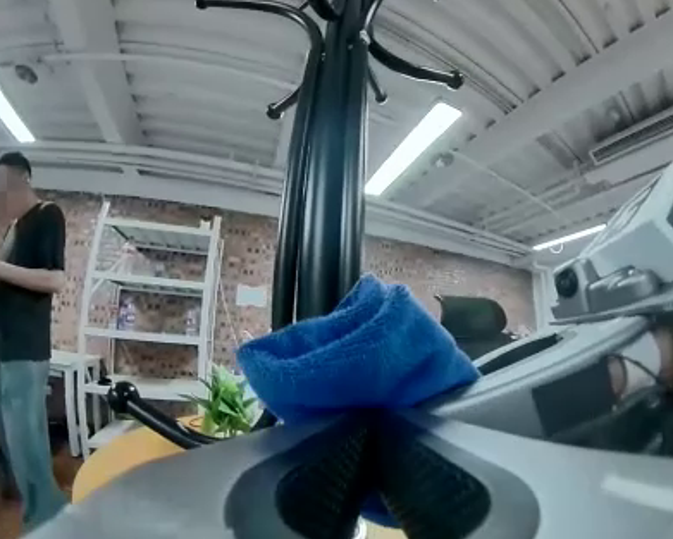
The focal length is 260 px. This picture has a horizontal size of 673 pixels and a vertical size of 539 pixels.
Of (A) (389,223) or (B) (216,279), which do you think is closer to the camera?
(B) (216,279)

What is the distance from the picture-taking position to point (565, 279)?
0.386ft

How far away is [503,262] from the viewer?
4560mm

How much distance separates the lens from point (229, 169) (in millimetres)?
2409

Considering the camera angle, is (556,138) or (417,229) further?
(417,229)

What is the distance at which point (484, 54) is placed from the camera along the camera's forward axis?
138.5 centimetres

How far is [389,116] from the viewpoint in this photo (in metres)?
2.127

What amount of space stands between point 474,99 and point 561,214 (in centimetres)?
274.5

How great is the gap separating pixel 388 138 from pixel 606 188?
2.935m

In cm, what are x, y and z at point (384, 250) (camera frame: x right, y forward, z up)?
(65.0, 345.9, 25.9)

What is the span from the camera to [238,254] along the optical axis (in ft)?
8.841

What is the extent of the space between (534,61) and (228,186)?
10.142 ft

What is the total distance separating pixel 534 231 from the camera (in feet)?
12.631

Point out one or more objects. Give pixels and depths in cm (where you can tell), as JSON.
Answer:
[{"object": "cloth", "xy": [351, 345]}, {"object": "pole", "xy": [315, 174], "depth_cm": 15.6}]

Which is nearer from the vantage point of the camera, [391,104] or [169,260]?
[391,104]

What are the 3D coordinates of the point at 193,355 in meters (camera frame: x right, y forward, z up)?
(-1.416, 2.353, -0.825)

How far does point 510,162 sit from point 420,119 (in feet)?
5.804

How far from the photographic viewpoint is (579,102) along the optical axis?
4.254 feet
